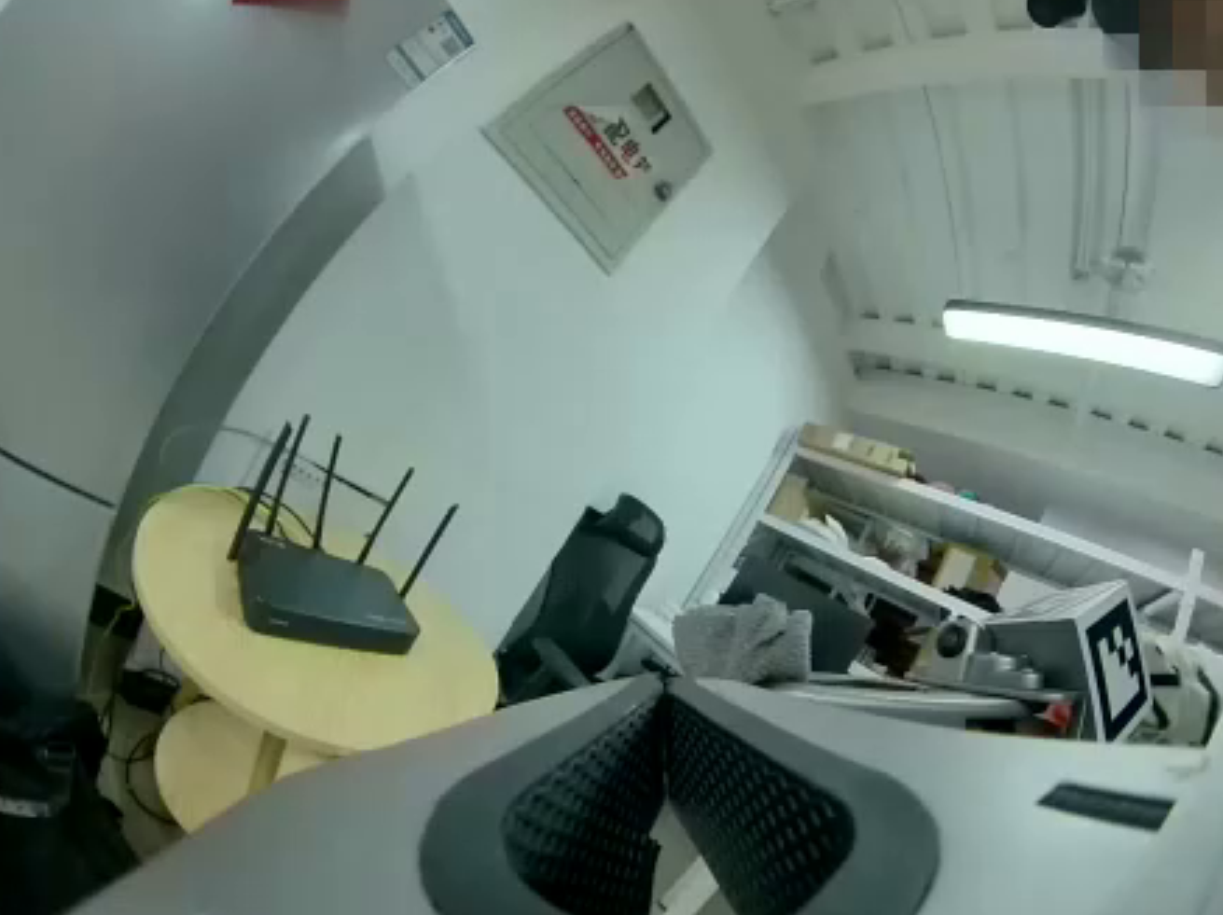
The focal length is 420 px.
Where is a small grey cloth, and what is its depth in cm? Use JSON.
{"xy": [759, 642], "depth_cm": 15.2}
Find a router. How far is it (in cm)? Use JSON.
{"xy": [298, 591], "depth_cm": 42.3}
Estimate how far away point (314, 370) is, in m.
0.691
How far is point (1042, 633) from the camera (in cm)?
13.9
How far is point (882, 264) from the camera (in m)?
2.221
